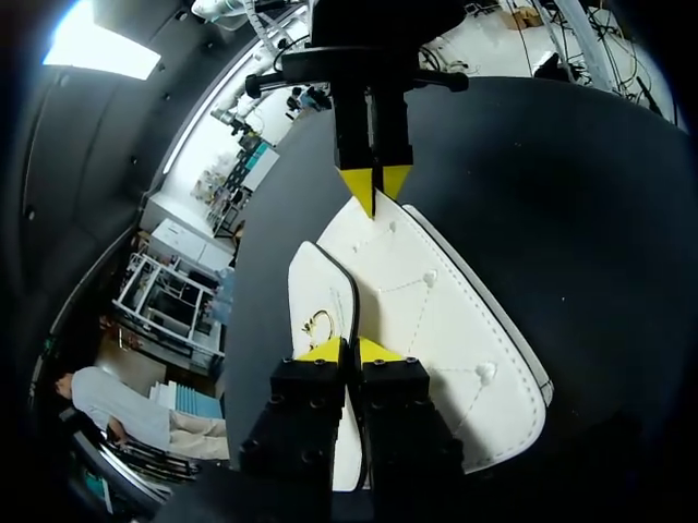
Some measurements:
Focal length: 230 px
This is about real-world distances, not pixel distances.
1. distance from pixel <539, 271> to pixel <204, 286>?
488.2 centimeters
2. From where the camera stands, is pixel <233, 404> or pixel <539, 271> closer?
Pixel <539, 271>
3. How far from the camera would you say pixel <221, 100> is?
116.3 centimeters
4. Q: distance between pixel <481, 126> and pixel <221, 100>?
173.6 centimeters
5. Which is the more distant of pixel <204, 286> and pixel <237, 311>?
Pixel <204, 286>
